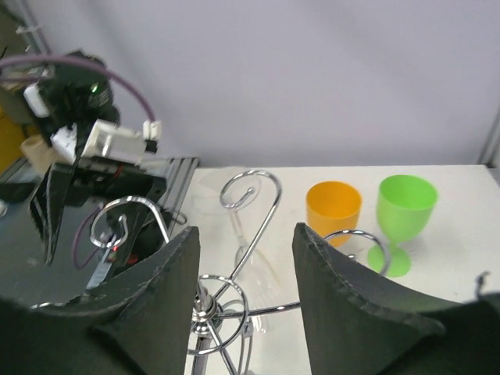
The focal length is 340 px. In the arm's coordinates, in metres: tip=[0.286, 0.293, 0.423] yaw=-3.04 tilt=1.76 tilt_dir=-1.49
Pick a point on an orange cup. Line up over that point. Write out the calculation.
Orange cup: at (333, 197)
Where the gripper would land: below the image
Offset right in the image: about 0.113 m
Offset up in the image: about 0.316 m
Image right, in the arm's axes = (cos(yaw), sin(yaw)) = (cos(-3.04), sin(-3.04)) = (-0.995, -0.101)
Image up, in the arm's axes = (-sin(yaw), cos(yaw)) = (0.101, -0.995)
Move = offset right * image right + offset up * image up = 0.113 * (-0.995, -0.101) + 0.316 * (0.101, -0.995) = (-0.081, -0.326) m
New position = tip + move = (0.286, 0.293) + (-0.081, -0.326) = (0.205, -0.033) m
Length of the move = sqrt((-0.081)^2 + (-0.326)^2) = 0.336 m
Lined up before moving (within 0.02 m)? 0.336 >= 0.02, so no
